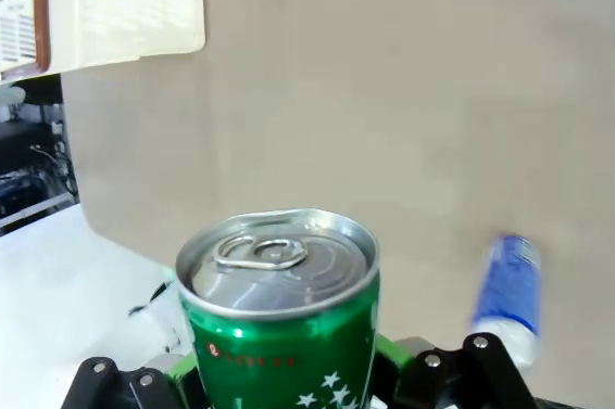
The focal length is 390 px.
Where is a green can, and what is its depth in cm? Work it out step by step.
Position in the image: (279, 285)
Edges: (190, 329), (376, 322)
Span in the image = sqrt((376 - 190)^2 + (329 - 322)^2) = 186 px
Physical span ≈ 4.7 cm
Depth = focal length * physical span / span in the image = 390 * 4.7 / 186 = 9.9 cm
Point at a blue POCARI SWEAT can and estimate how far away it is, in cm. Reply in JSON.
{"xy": [509, 304], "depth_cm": 23.0}
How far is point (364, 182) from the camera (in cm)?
38.1
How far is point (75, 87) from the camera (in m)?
0.599
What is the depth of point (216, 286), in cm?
9.4
